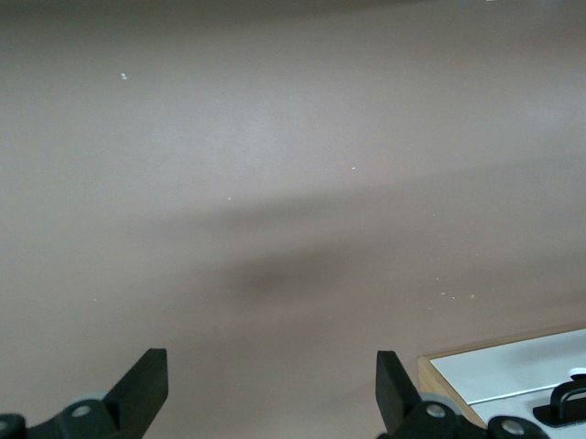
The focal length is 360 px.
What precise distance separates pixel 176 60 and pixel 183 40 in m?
0.03

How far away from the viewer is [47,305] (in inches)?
17.78

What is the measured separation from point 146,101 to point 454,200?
1.379 feet

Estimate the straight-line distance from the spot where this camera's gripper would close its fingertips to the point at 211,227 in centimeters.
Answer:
31.5

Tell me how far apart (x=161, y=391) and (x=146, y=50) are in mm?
404

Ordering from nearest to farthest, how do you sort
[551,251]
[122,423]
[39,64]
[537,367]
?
1. [122,423]
2. [39,64]
3. [537,367]
4. [551,251]

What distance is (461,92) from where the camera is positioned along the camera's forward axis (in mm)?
464

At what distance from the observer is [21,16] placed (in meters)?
0.40

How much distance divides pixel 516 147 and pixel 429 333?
11.37 inches

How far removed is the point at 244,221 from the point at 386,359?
342 millimetres

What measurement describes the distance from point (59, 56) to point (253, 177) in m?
0.26

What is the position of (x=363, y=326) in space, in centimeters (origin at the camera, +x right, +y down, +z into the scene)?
(9.6, 14.6, 50.4)

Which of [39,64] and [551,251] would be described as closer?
[39,64]

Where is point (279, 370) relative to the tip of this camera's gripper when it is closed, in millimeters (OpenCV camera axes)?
(-13, 147, 338)

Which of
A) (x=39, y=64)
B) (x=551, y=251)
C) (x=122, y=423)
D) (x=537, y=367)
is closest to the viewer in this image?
(x=122, y=423)

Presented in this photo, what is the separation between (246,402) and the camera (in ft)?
1.66

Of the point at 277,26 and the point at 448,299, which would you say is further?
the point at 448,299

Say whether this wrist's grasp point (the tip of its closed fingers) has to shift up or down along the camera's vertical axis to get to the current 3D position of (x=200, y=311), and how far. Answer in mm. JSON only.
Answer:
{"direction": "down", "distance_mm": 56}

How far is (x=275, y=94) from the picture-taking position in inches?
17.28

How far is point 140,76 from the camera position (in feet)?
1.38

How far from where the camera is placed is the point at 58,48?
40.5cm

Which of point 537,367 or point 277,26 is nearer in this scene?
point 277,26

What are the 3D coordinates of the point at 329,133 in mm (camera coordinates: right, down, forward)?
(43, -115, 454)

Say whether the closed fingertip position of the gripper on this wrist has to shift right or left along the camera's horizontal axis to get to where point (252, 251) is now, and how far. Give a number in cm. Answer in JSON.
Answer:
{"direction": "left", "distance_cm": 4.7}

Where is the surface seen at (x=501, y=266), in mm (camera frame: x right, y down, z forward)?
(299, 63, 512)

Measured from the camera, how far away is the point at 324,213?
0.47m

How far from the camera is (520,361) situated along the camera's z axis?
0.49m
